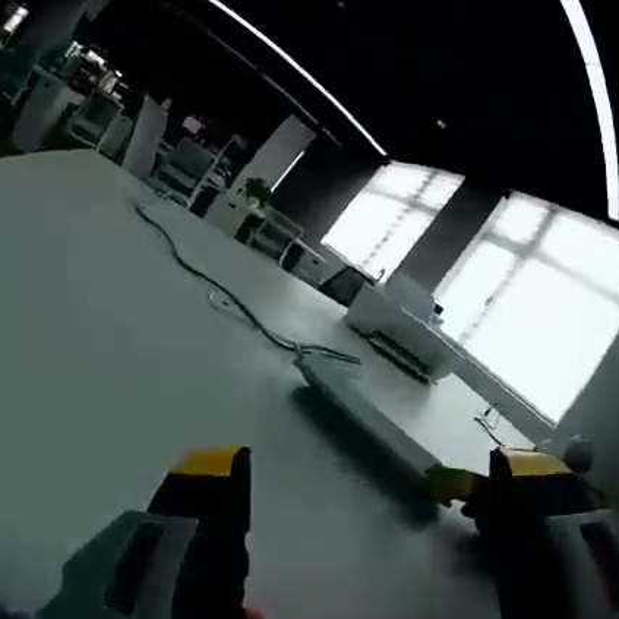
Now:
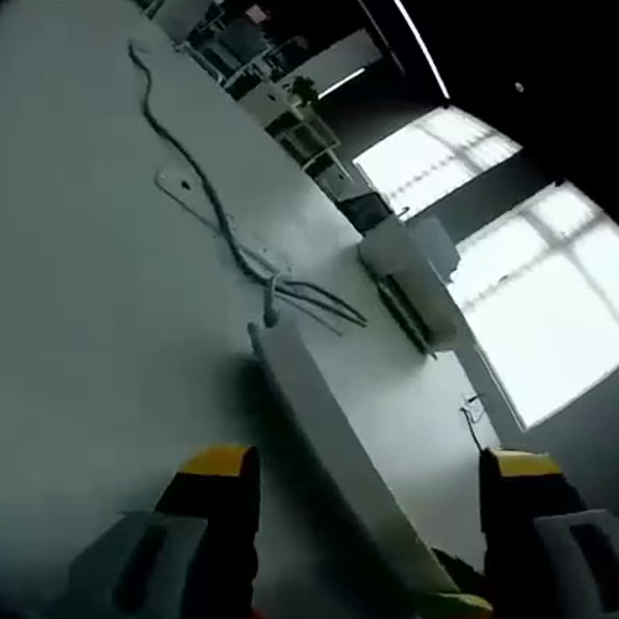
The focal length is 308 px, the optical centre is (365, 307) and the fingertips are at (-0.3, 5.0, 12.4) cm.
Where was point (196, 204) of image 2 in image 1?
[236, 313]
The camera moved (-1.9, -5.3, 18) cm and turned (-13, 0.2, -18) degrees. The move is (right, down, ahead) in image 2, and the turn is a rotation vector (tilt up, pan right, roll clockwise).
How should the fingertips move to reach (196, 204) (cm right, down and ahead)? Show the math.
Match in image 1: (236, 313)
Lens distortion: too large to triangulate
Depth: about 23.3 cm
Right of the camera: about -15.1 cm
Down from the camera: about -9.2 cm
From the fingertips = (right, down, depth) - fingertips = (-15.1, -9.2, 23.3) - (-0.3, 5.0, 12.4) = (-14.8, -14.2, 10.9) cm
Would the fingertips close on that exact spot? no
